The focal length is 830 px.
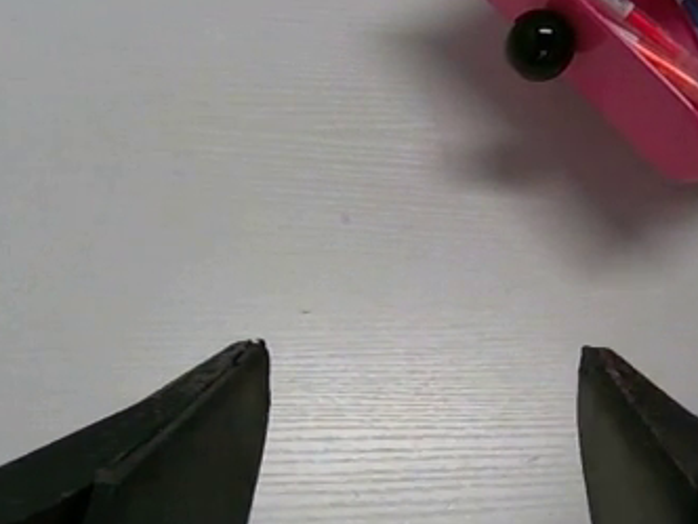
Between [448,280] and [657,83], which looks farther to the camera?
[448,280]

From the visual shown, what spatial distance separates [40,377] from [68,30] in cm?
18.3

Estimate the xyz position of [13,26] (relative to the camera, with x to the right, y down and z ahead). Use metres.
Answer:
(-0.168, -0.119, 0.439)

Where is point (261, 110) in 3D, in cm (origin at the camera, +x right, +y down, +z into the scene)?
(-4.3, -7.7, 42.8)

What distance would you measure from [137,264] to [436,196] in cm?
14.5

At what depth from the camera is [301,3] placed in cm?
45.6

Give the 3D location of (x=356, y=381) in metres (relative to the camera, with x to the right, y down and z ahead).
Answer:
(0.004, 0.054, 0.373)

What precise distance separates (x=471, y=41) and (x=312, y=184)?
0.127 metres

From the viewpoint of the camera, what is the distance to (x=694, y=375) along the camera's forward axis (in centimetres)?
38.3

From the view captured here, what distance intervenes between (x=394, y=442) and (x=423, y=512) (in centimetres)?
3.2

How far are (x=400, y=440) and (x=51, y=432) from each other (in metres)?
0.146

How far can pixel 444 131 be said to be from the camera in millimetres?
429

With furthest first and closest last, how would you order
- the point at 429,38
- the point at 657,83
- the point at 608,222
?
the point at 429,38, the point at 608,222, the point at 657,83

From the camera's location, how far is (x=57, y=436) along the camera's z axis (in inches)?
14.11

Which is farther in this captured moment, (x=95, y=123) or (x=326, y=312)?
(x=95, y=123)

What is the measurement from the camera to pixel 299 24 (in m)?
0.451

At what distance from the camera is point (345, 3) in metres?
0.458

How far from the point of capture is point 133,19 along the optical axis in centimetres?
44.5

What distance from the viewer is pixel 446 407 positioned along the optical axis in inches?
14.61

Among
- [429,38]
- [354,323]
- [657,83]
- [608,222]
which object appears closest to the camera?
[657,83]

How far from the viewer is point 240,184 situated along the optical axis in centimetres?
41.0

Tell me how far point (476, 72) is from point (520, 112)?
0.109 ft
